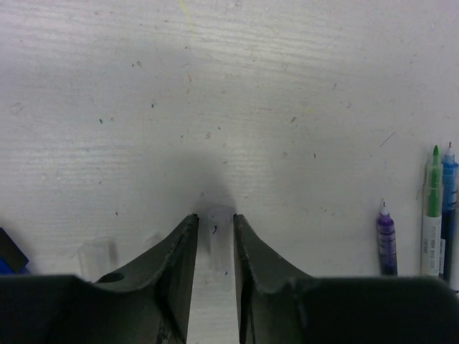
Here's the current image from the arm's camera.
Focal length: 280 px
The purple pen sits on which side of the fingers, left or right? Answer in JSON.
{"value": "right"}

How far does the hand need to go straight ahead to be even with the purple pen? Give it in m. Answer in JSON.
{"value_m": 0.011}

